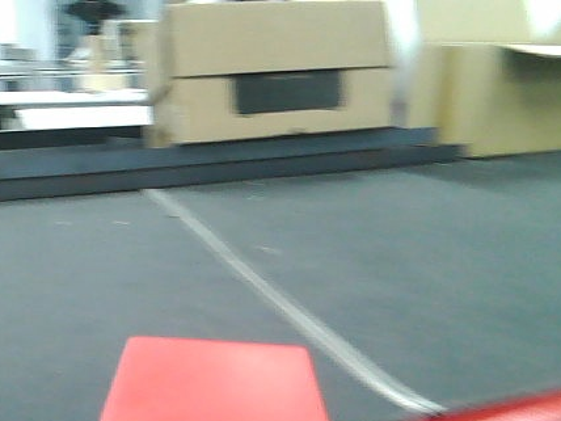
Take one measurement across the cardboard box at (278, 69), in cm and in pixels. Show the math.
Actual size ≈ 56.3 cm
Edge pixels: (145, 75), (389, 64)
Size in the image = √((389 - 145)² + (75 - 64)²) = 244 px
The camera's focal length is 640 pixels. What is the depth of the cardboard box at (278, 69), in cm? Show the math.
Distance = focal length × actual size / size in the image = 640 × 56.3 / 244 = 147.7 cm
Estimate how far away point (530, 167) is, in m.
1.515
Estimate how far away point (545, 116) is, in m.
1.589
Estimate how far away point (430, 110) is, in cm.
163.4
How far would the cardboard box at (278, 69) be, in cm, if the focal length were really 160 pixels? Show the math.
Distance = focal length × actual size / size in the image = 160 × 56.3 / 244 = 36.9 cm
